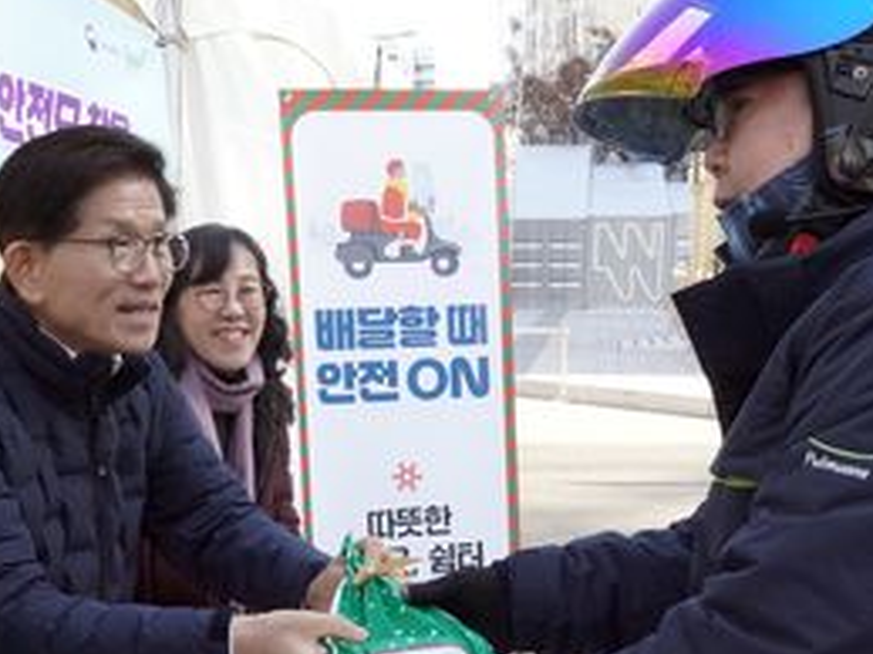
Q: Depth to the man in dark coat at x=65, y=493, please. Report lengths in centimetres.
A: 160.9 cm
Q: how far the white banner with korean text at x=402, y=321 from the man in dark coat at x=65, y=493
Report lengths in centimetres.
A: 197.2 cm
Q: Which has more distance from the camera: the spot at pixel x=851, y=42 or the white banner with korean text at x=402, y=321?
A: the white banner with korean text at x=402, y=321
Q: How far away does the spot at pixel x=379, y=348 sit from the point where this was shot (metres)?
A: 3.509 m
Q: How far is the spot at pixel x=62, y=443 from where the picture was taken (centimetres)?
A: 161.7 cm
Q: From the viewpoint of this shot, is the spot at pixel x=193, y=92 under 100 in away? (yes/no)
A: no
